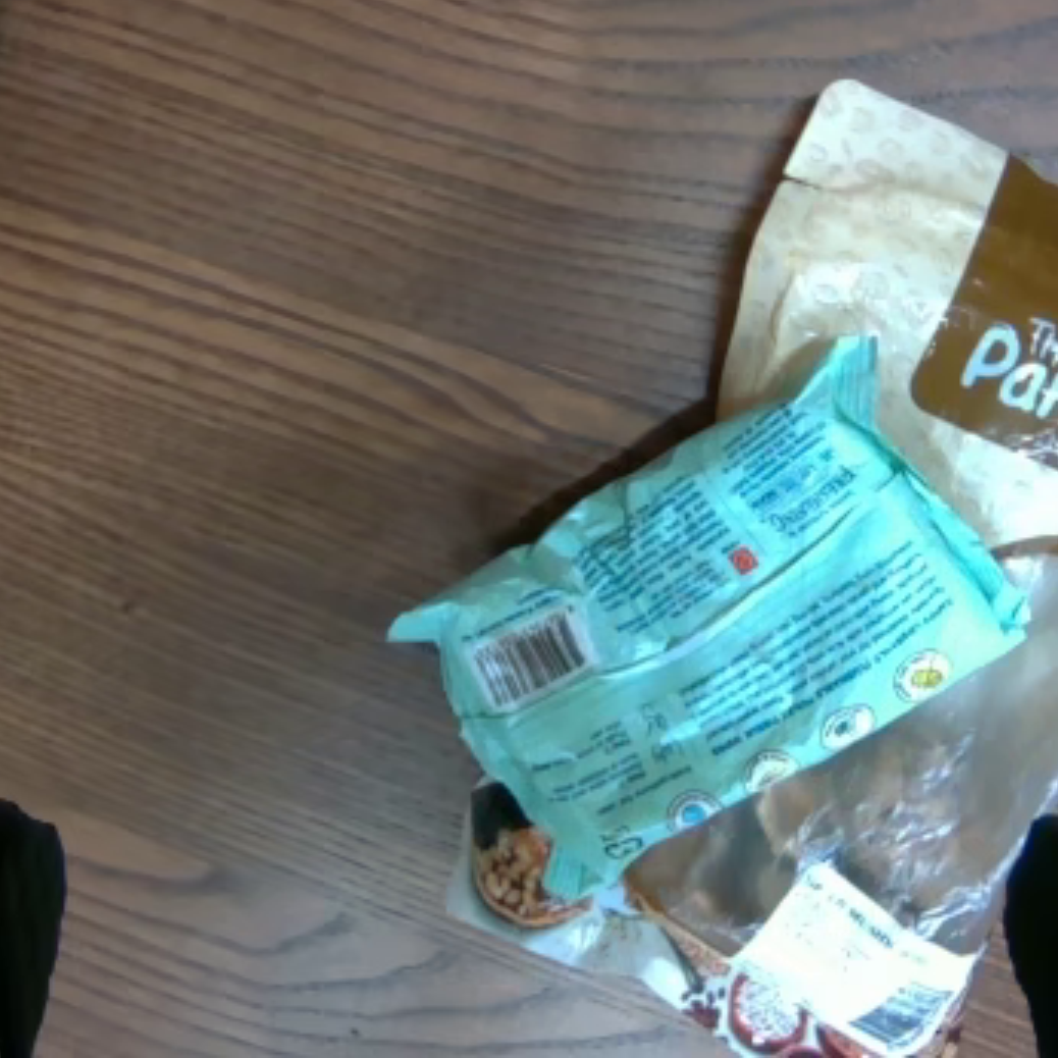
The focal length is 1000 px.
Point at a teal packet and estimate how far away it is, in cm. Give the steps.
Position in the image: (759, 594)
Edges: (488, 767), (929, 492)
Span in the image = √((929 − 488)² + (767 − 492)²) = 520 px
Physical span ≈ 11.4 cm
Depth = focal length × physical span / span in the image = 1000 × 11.4 / 520 = 21.9 cm
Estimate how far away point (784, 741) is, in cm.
21.3
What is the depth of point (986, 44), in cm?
23.4
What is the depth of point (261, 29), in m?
0.252
